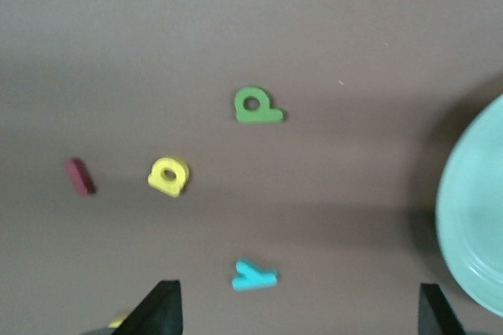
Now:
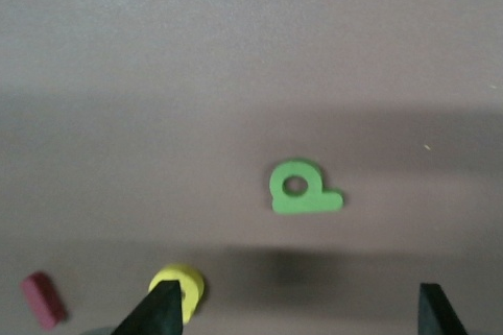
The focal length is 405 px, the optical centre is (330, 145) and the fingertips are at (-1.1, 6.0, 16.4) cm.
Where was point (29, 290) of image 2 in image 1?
[70, 168]
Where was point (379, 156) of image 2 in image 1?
[308, 86]
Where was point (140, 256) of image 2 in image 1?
[146, 149]
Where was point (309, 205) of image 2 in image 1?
[260, 117]
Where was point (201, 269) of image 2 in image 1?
[187, 160]
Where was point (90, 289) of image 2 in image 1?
[111, 171]
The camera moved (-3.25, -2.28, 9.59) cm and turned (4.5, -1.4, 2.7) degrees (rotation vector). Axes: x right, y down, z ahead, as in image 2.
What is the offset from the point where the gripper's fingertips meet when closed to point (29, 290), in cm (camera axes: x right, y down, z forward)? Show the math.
Match in image 1: (70, 168)
Lens distortion: small
Without the rotation = (70, 168) rotated by (-4.5, 1.4, -2.7) degrees = (84, 211)
Shift in y = 211 - 290 = -79 px
Pixels from centre = 211 - 145 = 66 px
Depth = (focal length * move down - pixels from centre * move ahead) / shift = (405 * (-2.28) - 66 * 9.59) / (-79) = (-923.4 - 632.94) / (-79) = -1556.34 / (-79) = 19.7 cm
Right of the camera: about -14.8 cm
Down from the camera: about 7.1 cm
Offset = (right, down, depth) - fingertips = (-14.8, 7.1, 19.7) - (-1.1, 6.0, 16.4) = (-13.7, 1.1, 3.3) cm
Between the fingers? no
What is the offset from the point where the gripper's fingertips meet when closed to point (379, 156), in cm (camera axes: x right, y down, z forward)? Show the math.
Match in image 1: (308, 86)
Lens distortion: small
Without the rotation = (308, 86) rotated by (-4.5, 1.4, -2.7) degrees = (316, 119)
Shift in x = 316 - 379 = -63 px
Pixels from centre = 316 - 330 = -14 px
Depth = (focal length * move right - pixels from centre * move ahead) / shift = (405 * (-3.25) - (-14) * 9.59) / (-63) = (-1316.25 - (-134.26)) / (-63) = -1181.99 / (-63) = 18.8 cm
Right of the camera = (x - centre x) * depth / focal length = (379 - 330) * 18.8 / 405 = 2.3 cm
Down from the camera = (y - centre y) * depth / focal length = (156 - 145) * 18.8 / 405 = 0.5 cm
Offset = (right, down, depth) - fingertips = (2.3, 0.5, 18.8) - (-1.1, 6.0, 16.4) = (3.4, -5.5, 2.4) cm
Between the fingers? no
